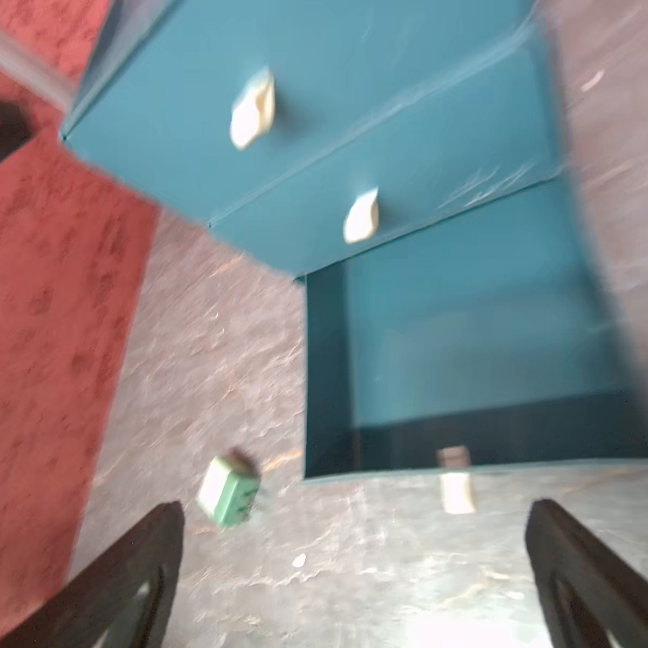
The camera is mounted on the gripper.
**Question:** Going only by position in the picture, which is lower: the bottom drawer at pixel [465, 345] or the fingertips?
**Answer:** In the picture, the fingertips appear lower than the bottom drawer at pixel [465, 345].

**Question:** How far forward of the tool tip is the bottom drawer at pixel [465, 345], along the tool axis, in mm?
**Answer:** 158mm forward.

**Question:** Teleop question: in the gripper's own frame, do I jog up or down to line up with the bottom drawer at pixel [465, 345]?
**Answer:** It's down in the gripper's frame.

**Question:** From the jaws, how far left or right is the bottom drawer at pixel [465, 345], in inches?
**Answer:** My estimate is 3.1in to the right.

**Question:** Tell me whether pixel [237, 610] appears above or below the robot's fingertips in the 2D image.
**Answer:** Pixel [237, 610] appears below the robot's fingertips in the 2D image.

